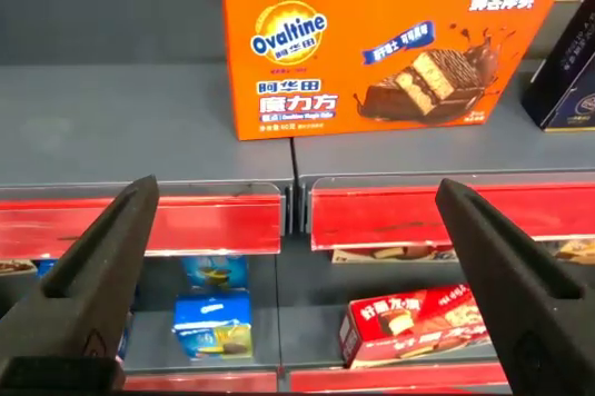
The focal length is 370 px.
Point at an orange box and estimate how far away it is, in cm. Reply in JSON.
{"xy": [376, 67], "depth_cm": 23.5}
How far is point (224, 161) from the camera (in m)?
0.25
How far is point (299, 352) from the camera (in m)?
0.57
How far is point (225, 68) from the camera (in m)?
0.32
